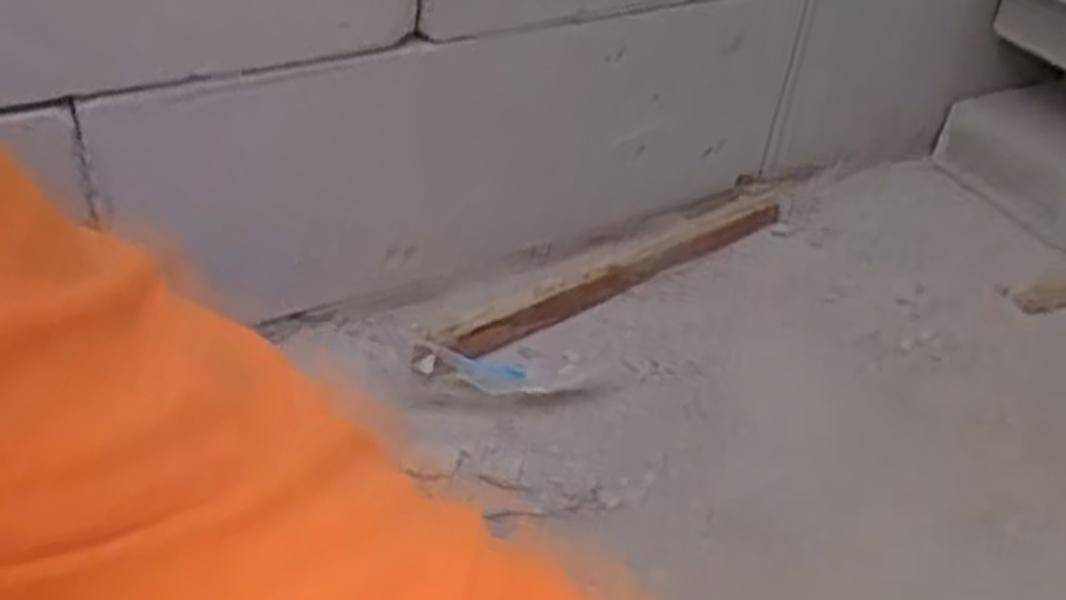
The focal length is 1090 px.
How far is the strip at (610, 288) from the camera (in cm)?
90.8
